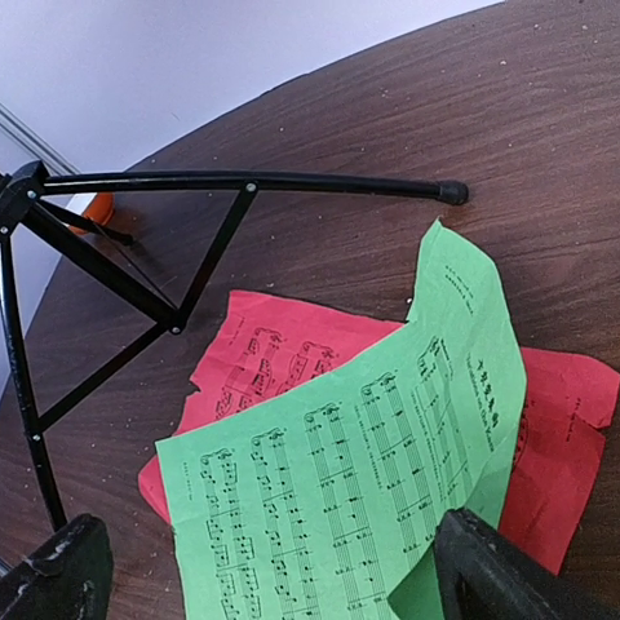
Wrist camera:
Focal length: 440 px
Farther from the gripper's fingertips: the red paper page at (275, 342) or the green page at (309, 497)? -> red paper page
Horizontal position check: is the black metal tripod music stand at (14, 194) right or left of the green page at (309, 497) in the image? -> left
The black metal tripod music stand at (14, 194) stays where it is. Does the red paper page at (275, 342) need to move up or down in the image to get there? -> up
